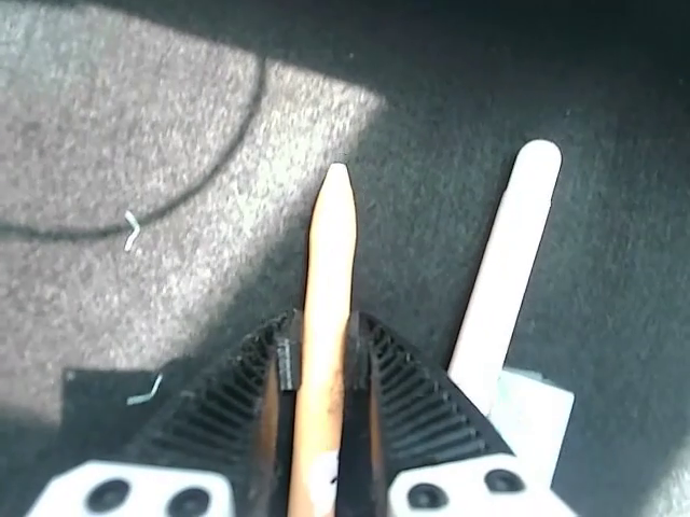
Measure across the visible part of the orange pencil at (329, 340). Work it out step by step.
Actual span ≈ 1.1 cm
Opposite edges: (302, 338), (345, 342)
Span in pixels = √((345 - 302)² + (342 - 338)²) = 43 px
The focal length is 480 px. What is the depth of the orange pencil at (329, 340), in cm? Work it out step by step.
Distance from the camera = focal length · actual span / span in pixels = 480 · 1.1 / 43 = 12.3 cm
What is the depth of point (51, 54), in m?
0.131
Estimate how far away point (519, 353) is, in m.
0.141
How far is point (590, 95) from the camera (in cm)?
15.2
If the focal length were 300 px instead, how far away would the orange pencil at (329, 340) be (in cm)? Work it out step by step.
Distance from the camera = focal length · actual span / span in pixels = 300 · 1.1 / 43 = 7.7 cm
